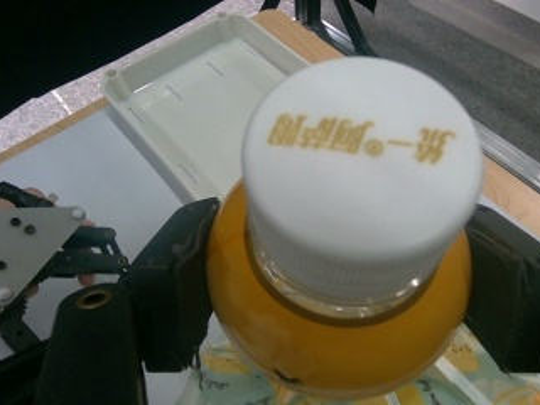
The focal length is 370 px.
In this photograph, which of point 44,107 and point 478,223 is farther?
point 44,107

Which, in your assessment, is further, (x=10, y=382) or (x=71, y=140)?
(x=71, y=140)

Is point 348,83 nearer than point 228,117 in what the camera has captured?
Yes

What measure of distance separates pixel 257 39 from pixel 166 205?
0.839 ft

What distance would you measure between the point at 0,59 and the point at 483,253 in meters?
1.318

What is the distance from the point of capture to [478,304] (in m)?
0.079

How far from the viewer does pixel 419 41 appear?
55.71 inches

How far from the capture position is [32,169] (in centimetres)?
43.2

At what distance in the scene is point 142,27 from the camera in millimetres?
1241

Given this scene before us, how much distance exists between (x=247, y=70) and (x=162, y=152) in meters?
0.159

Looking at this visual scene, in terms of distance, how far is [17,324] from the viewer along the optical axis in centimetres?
21.5

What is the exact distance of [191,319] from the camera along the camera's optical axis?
7.6 centimetres

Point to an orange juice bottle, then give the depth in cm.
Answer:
(348, 338), 6.9 cm

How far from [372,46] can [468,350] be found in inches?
56.38

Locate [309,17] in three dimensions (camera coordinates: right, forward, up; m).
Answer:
(0.163, 1.478, 0.753)

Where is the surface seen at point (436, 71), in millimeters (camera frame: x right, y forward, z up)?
(626, 1329, 493)

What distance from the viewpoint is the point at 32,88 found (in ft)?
3.856

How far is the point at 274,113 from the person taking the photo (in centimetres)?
5.5

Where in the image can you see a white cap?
(363, 161)
